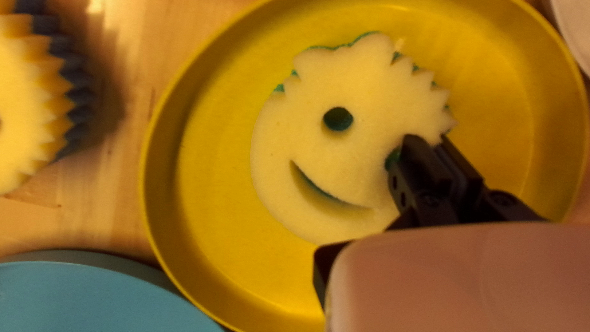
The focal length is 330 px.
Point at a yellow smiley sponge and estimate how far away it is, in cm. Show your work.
Location: (357, 98)
Edge pixels: (286, 227), (400, 53)
Size in pixels = √((400 − 286)² + (227 − 53)²) = 208 px
Physical size ≈ 10.1 cm
Distance = focal length × physical size / size in pixels = 330 × 10.1 / 208 = 16.0 cm
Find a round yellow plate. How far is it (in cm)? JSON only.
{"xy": [236, 262], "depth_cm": 23.0}
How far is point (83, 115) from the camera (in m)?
0.174
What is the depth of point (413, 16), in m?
0.165
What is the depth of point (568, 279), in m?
0.065
